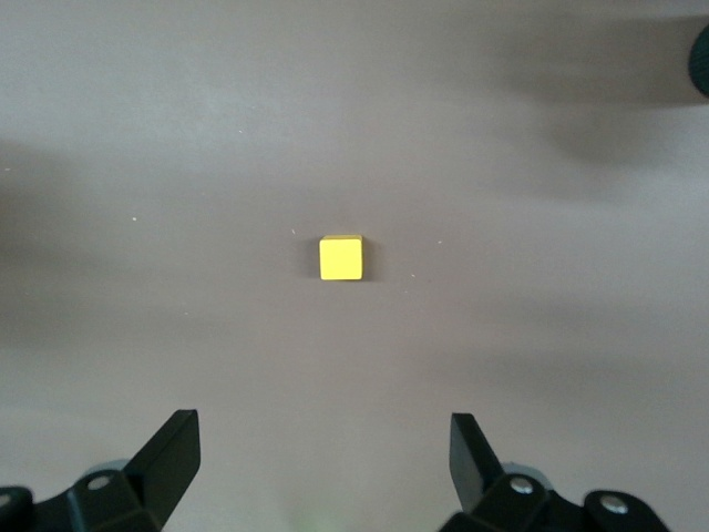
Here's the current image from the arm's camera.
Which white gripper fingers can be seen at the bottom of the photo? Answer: None; the gripper fingers are black.
Please tell me the depth of the yellow block near (341, 257) as seen from the camera. Report lengths in m. Round it. Answer: 0.52
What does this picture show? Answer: A yellow block sits on a plain grey surface, with two black gripper fingers at the bottom and part of a dark rounded object at the upper right edge.
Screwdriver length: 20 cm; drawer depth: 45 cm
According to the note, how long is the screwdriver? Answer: 20 cm
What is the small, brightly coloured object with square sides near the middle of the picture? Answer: It is a yellow block.
